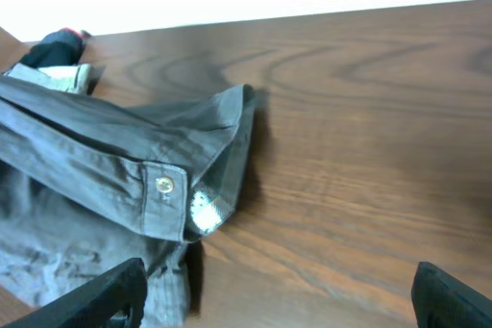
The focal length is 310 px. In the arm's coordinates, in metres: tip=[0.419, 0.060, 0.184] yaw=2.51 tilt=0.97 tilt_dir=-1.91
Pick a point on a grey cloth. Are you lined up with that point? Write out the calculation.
Grey cloth: pixel (74, 192)
Going straight down, the gripper lands at: (371, 317)
Offset right in the image ≈ -0.218 m
Offset up in the image ≈ 0.093 m
Image right, in the arm's axes = (cos(yaw), sin(yaw)) = (cos(2.51), sin(2.51)) = (-0.807, 0.590)
Image up, in the arm's axes = (-sin(yaw), cos(yaw)) = (-0.590, -0.807)
Move = offset right × image right + offset up × image up = -0.218 × (-0.807, 0.590) + 0.093 × (-0.590, -0.807) = (0.121, -0.204) m
Target = tip + move = (0.419, 0.060) + (0.121, -0.204) = (0.540, -0.144) m
Distance to move = √(0.121² + (-0.204)²) = 0.237 m
Lined up (within 0.02 m)? 0.237 ≥ 0.02, so no
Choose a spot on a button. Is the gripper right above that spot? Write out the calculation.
Button: pixel (163, 182)
Going straight down, the gripper lands at: (371, 317)
Offset right in the image ≈ -0.138 m
Offset up in the image ≈ 0.097 m
Image right, in the arm's axes = (cos(yaw), sin(yaw)) = (cos(2.51), sin(2.51)) = (-0.807, 0.590)
Image up, in the arm's axes = (-sin(yaw), cos(yaw)) = (-0.590, -0.807)
Move = offset right × image right + offset up × image up = -0.138 × (-0.807, 0.590) + 0.097 × (-0.590, -0.807) = (0.054, -0.160) m
Target = tip + move = (0.419, 0.060) + (0.054, -0.160) = (0.473, -0.100) m
Distance to move = √(0.054² + (-0.160)²) = 0.169 m
Lined up (within 0.02 m)? 0.169 ≥ 0.02, so no
